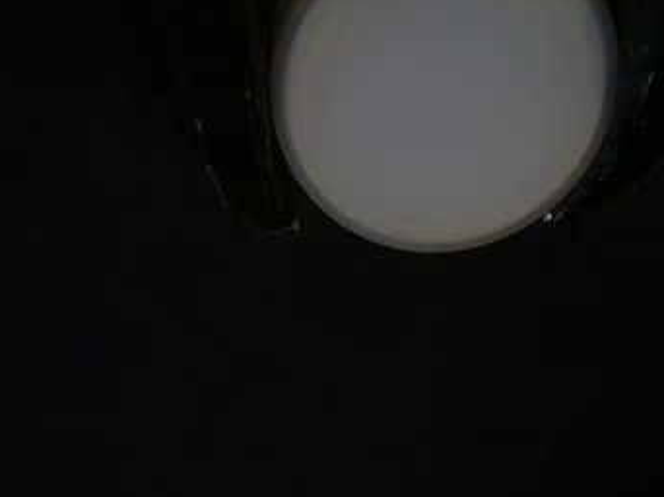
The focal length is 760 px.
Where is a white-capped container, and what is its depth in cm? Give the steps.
Pixel: (441, 80)
Edges: (274, 45), (616, 45)
Size in the image = 616 - 274 = 342 px
True size: about 3.3 cm
Depth = focal length * true size / size in the image = 760 * 3.3 / 342 = 7.3 cm
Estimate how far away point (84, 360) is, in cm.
71.2
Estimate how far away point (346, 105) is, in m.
0.076
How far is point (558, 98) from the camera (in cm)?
7.6
